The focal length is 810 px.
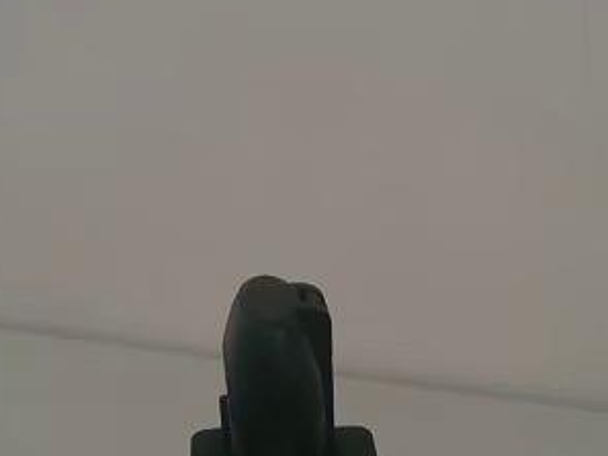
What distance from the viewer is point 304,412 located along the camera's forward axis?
15.3 cm

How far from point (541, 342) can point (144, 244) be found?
0.804 feet

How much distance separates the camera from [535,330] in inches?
18.20

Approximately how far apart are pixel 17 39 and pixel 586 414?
0.381 metres

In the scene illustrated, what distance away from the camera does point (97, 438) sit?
0.378 meters

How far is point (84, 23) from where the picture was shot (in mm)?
464

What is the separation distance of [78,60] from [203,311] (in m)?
0.169

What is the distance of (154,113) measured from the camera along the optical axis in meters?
0.472

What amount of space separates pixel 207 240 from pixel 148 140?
0.228 feet

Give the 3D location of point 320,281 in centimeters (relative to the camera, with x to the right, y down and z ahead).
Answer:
(0.9, 3.2, 48.3)

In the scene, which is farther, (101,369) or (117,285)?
(117,285)

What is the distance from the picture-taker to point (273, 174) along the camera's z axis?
46.8 centimetres

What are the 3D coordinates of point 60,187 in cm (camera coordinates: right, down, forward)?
(-15.4, -2.6, 50.4)

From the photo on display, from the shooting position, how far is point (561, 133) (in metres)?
0.424

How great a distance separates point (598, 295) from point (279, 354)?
1.122 ft

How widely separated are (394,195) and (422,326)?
0.267 feet

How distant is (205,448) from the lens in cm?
16.1

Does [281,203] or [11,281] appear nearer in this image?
[281,203]

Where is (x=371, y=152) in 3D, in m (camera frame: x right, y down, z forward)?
(0.036, -0.040, 0.450)

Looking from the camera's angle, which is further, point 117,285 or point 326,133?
point 117,285

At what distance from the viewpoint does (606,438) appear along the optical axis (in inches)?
15.57
